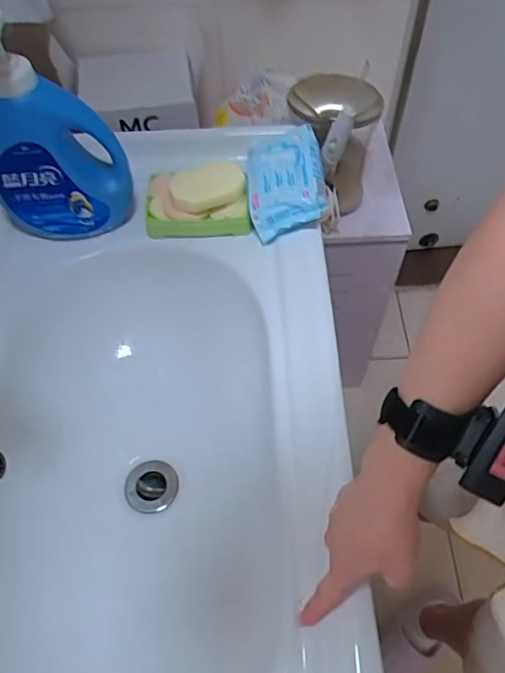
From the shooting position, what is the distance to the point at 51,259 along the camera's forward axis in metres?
0.667

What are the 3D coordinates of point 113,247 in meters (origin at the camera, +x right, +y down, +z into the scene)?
(-0.167, -0.107, 0.668)

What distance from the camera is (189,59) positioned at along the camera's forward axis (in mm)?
881

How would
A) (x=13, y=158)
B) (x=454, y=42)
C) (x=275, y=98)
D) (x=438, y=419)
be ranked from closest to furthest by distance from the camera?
1. (x=438, y=419)
2. (x=13, y=158)
3. (x=275, y=98)
4. (x=454, y=42)

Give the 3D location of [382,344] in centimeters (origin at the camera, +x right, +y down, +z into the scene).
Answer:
(32.8, 2.1, 137.5)

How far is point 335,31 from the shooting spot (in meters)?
0.895

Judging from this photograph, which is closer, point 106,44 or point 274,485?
point 274,485

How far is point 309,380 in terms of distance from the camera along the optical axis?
2.197 feet

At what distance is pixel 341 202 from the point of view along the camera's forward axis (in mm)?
858

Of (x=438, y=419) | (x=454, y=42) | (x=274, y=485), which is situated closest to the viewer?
(x=438, y=419)

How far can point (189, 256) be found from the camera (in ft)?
2.210

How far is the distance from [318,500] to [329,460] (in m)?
0.047

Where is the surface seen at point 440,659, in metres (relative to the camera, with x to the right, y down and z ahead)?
(0.337, 0.580, 0.966)

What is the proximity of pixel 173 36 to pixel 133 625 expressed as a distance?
836 millimetres

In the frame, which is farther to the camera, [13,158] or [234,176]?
[234,176]

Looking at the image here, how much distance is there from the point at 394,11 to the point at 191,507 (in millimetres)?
826

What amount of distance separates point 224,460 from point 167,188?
12.94 inches

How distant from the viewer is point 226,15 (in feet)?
2.781

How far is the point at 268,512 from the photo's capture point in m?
0.628

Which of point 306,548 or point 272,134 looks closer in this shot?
point 306,548

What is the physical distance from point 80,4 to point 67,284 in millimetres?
464

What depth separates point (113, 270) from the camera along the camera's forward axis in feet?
2.210

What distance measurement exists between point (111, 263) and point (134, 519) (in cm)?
30.1
